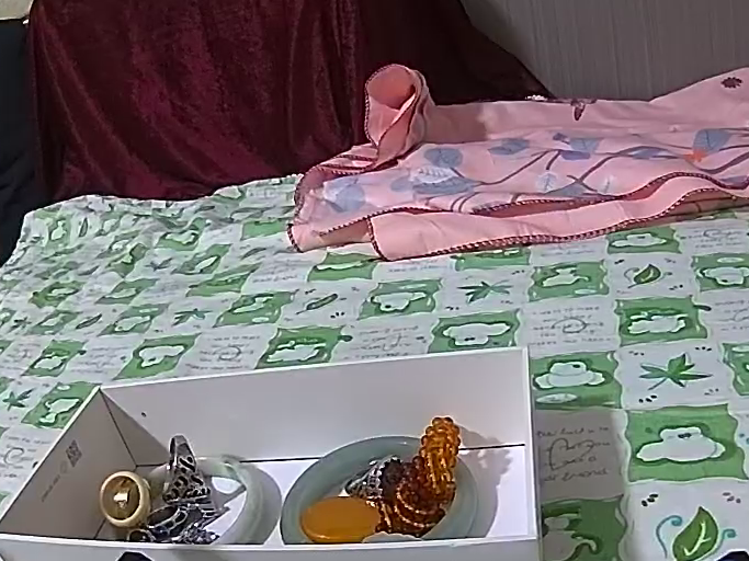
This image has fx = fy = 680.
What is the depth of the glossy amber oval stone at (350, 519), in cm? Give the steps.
True size: about 2.9 cm
Edges: (299, 519), (381, 519)
Size in the image = 381 - 299 = 82 px
Distance from the camera = focal length * true size / size in the image = 680 * 2.9 / 82 = 24.0 cm
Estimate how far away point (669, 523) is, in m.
0.213
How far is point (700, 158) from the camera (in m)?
0.472
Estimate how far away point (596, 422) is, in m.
0.265
